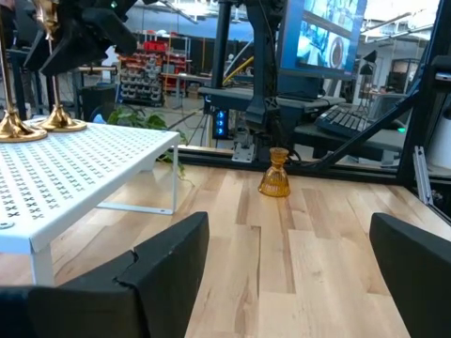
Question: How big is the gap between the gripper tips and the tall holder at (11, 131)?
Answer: 44.2 cm

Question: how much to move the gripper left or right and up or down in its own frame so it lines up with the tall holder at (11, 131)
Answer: 33.7 cm left; 2.8 cm down

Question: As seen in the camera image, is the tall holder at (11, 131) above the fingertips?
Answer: yes

